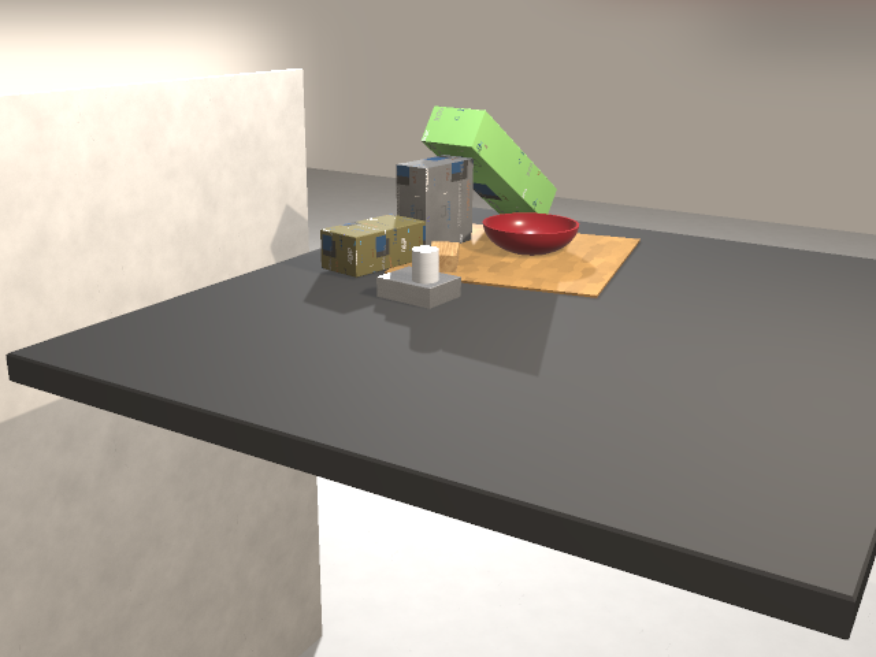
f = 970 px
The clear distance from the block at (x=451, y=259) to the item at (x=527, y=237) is 4 centimeters.
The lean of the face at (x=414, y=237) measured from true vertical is 0°.
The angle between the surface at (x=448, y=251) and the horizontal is 2°.
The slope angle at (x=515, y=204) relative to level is 34°.
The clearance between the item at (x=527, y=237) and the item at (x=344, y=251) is 8 centimeters.
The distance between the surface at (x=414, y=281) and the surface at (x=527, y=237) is 20 centimeters.
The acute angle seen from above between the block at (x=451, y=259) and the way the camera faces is 4°.
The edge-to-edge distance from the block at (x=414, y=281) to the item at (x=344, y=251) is 5 centimeters.
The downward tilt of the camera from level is 19°.
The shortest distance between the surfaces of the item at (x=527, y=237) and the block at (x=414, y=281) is 14 centimeters.
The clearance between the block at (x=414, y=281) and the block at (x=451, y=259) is 5 centimeters.
